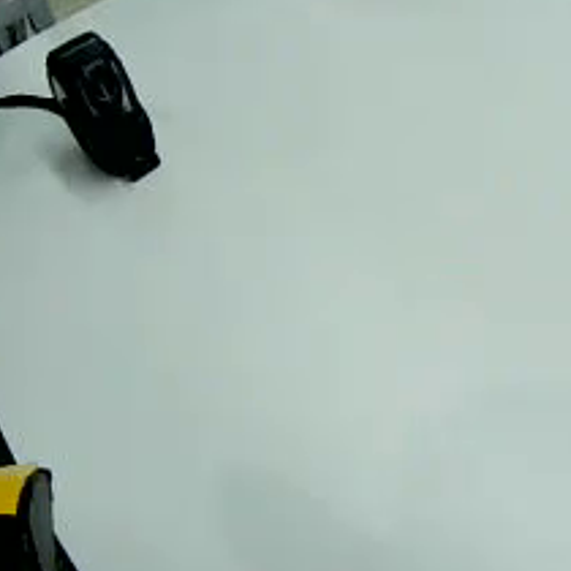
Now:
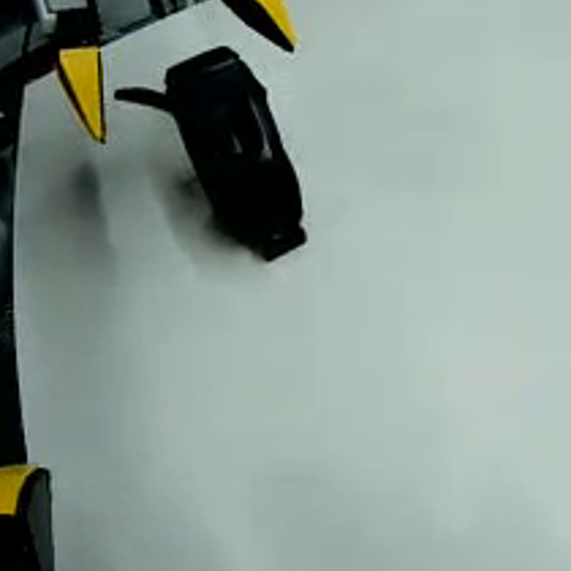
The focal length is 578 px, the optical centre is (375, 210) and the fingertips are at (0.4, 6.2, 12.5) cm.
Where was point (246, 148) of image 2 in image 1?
[110, 96]
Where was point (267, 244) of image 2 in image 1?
[131, 168]
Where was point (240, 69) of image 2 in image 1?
[101, 45]
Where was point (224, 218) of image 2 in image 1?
[95, 158]
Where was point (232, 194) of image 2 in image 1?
[101, 140]
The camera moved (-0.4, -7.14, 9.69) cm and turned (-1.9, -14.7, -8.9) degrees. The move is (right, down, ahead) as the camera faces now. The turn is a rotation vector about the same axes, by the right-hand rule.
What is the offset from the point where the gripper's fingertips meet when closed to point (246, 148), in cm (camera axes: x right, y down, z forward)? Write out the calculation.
Same point in image 1: (110, 96)
Lens distortion: too large to triangulate
Depth ≈ 26.8 cm
Right of the camera ≈ -6.1 cm
Down from the camera ≈ -3.0 cm
From the fingertips = (right, down, depth) − fingertips = (-6.1, -3.0, 26.8) − (0.4, 6.2, 12.5) = (-6.5, -9.2, 14.3) cm
Between the fingers? no
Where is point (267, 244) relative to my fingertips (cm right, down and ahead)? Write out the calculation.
Same point in image 1: (131, 168)
Lens distortion: noticeable, but triangulation still works here
Corrected for the turn = (131, 168) rotated by (1.9, 14.7, 8.9) degrees = (301, 128)
Parallax in y = 128 − 244 = -116 px
Pixels from centre = 128 − 210 = -82 px
Depth = (focal length × move down − pixels from centre × move ahead) ÷ parallax = (578 × (-7.14) − (-82) × 9.69) ÷ (-116) = (-4126.92 − (-794.58)) ÷ (-116) = -3332.34 ÷ (-116) = 28.7 cm
Right of the camera = (x − centre x) × depth ÷ focal length = (267 − 375) × 28.7 ÷ 578 = -5.4 cm
Down from the camera = (y − centre y) × depth ÷ focal length = (244 − 210) × 28.7 ÷ 578 = 1.7 cm
From the fingertips = (right, down, depth) − fingertips = (-5.4, 1.7, 28.7) − (0.4, 6.2, 12.5) = (-5.8, -4.5, 16.2) cm
Between the fingers? no
